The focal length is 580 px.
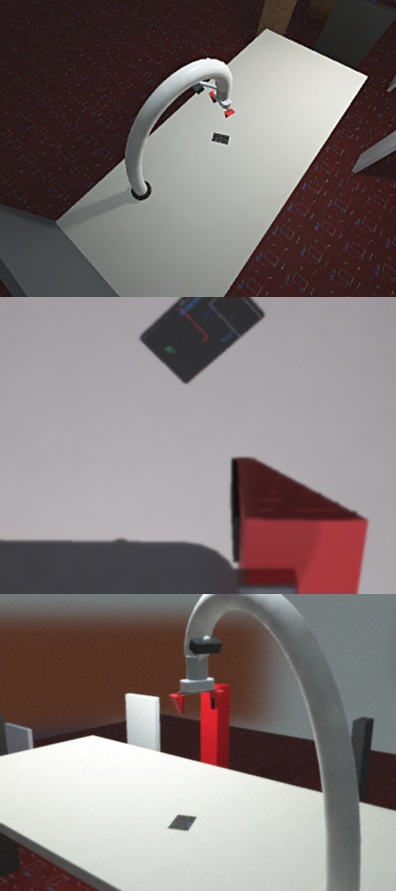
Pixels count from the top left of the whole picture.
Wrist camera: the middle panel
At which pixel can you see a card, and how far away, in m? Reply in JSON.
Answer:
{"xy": [202, 324], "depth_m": 0.444}

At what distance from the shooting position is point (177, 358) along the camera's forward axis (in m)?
0.46

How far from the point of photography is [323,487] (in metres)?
0.51

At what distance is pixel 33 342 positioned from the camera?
1.506 feet

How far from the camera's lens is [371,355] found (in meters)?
0.45
